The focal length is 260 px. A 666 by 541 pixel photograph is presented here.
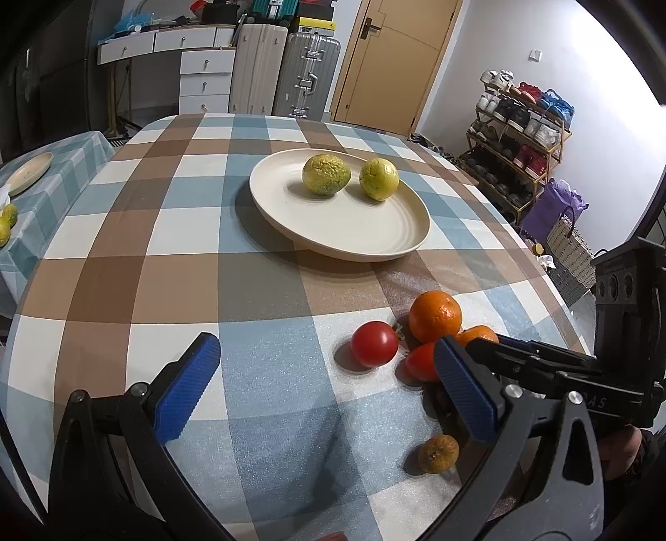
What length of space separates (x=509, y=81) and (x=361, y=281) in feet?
6.191

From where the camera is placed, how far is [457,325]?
0.534ft

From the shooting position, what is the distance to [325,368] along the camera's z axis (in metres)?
0.153

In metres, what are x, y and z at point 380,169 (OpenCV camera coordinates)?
(0.062, -0.104, 0.275)

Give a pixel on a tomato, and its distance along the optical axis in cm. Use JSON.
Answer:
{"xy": [374, 343], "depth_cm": 14.7}

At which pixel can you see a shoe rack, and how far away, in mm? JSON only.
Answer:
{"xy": [519, 137], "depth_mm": 1199}

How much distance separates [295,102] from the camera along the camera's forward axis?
1456 millimetres

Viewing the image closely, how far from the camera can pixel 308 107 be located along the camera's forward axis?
150.5cm

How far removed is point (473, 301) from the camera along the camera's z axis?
0.752 feet

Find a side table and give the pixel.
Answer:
(53,183)

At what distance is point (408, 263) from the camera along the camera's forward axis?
0.802ft

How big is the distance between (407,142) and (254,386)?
24.70 inches

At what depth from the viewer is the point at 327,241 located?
0.232 m

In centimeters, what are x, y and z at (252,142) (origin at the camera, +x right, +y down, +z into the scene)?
(-11.6, -18.4, 36.0)

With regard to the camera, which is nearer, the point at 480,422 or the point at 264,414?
the point at 480,422

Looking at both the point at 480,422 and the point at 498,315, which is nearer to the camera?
the point at 480,422

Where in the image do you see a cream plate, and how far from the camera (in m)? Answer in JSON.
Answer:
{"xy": [366, 238], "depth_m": 0.250}

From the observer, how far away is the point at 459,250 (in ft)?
0.940

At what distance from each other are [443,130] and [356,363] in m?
2.565

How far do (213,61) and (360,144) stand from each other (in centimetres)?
140.2

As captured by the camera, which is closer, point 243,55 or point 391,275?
point 391,275
